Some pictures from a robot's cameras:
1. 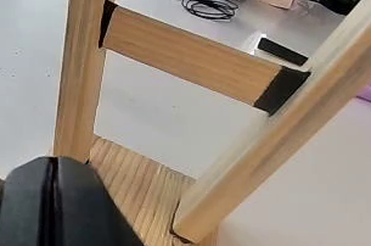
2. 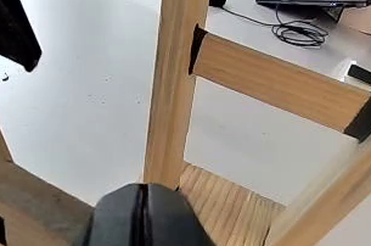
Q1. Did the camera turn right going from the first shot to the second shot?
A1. no

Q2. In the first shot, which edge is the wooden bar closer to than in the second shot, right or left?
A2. left

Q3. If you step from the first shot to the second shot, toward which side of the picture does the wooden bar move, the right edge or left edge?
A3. right edge

